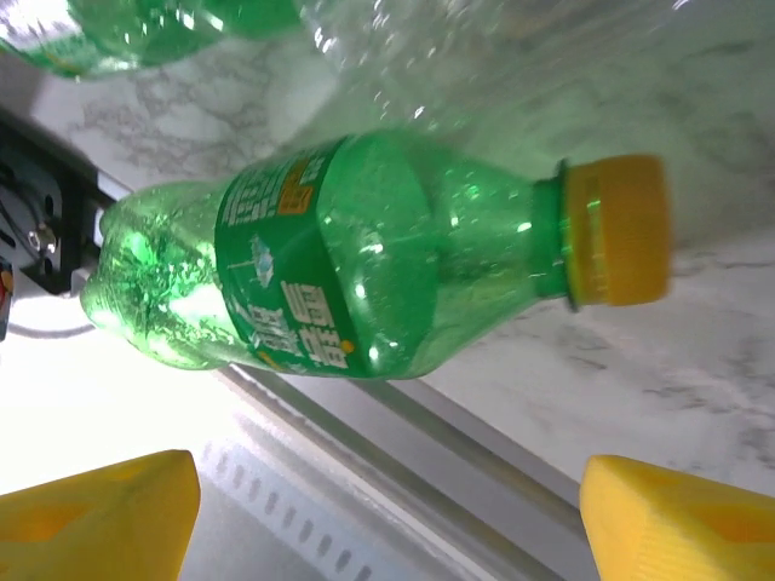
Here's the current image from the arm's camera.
Operator: Which direction, right or left, must x grow across the image so that the ribbed yellow cap seen at <618, 208> gets a smaller x than the green bottle seen at <356, 257>?
Robot: left
Operator: Were the wrist camera rolled upside down about its lens axis, would the green bottle seen at <356, 257> show up to the right or left of the ribbed yellow cap seen at <618, 208>?
Robot: right
